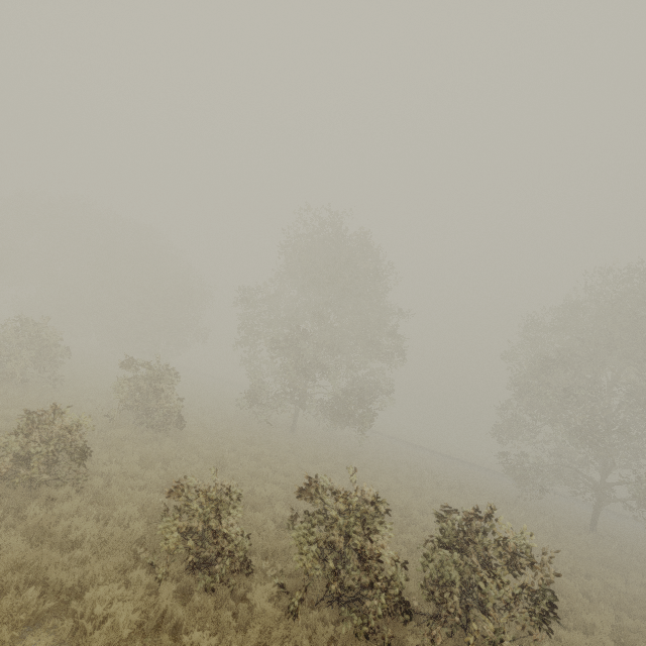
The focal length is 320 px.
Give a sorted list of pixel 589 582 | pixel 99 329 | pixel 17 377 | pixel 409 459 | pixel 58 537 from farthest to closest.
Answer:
pixel 99 329 > pixel 409 459 > pixel 17 377 > pixel 589 582 > pixel 58 537

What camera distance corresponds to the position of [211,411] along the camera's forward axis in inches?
926

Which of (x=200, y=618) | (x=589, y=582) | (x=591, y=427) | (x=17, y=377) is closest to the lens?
(x=200, y=618)

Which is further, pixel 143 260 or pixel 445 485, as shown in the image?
pixel 143 260

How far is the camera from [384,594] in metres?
6.14

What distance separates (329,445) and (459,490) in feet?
31.9

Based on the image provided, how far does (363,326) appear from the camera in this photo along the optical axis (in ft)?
88.4

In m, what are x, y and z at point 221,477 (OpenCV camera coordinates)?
(-3.80, 5.80, 12.09)

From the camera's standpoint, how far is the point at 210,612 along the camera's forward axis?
5.53m

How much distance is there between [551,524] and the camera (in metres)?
20.6

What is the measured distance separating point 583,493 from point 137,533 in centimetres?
3032

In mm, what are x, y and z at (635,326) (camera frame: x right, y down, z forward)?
(19374, 219, 20031)

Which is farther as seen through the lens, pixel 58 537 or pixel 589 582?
pixel 589 582

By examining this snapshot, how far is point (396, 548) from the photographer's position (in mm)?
11039

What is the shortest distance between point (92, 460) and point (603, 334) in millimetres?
30036

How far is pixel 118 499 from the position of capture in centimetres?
812

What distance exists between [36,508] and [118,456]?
479cm

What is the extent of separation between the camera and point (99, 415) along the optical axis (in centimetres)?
1528

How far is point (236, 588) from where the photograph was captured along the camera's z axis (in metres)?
6.73

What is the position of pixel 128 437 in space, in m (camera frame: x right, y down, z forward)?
(-8.13, 4.79, 13.51)

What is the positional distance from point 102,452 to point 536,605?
12485mm

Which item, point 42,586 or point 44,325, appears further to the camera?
point 44,325

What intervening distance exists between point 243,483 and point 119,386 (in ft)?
22.9
